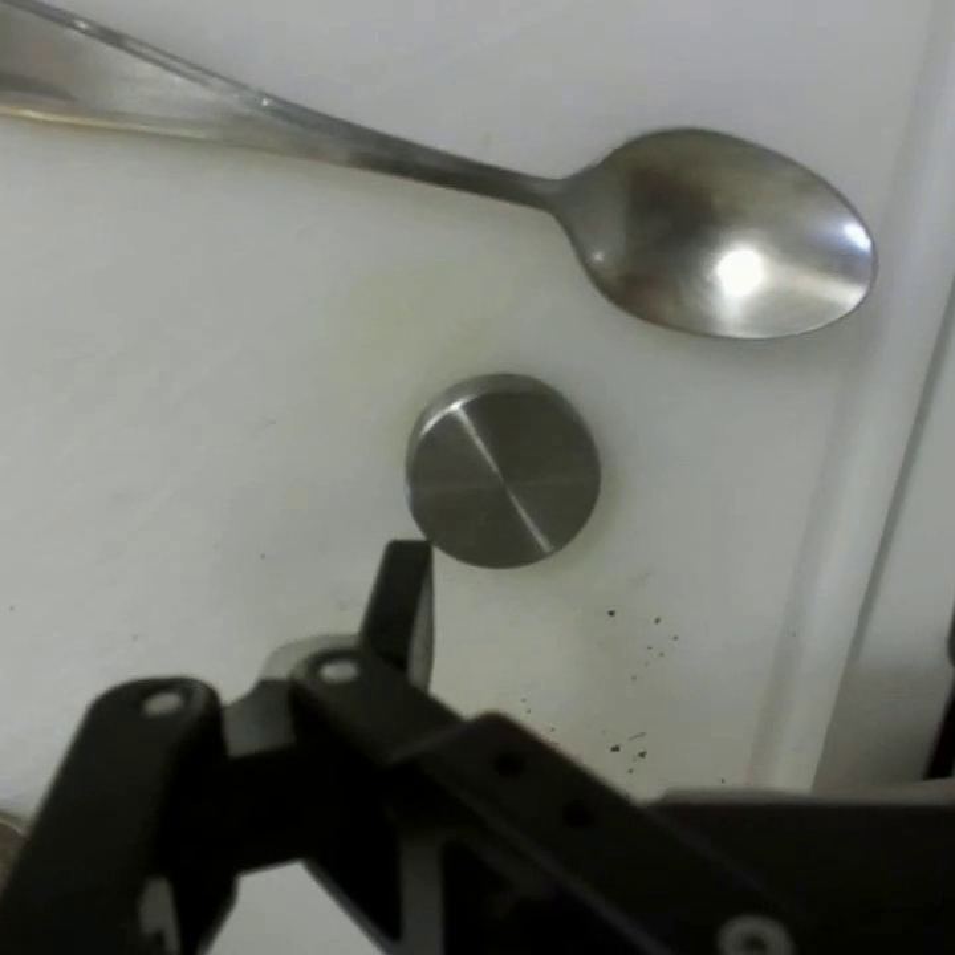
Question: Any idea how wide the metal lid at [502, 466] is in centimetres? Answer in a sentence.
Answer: That'd be about 4.4 centimeters.

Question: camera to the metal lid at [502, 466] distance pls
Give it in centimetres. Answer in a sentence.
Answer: Its depth is about 21.8 centimeters.

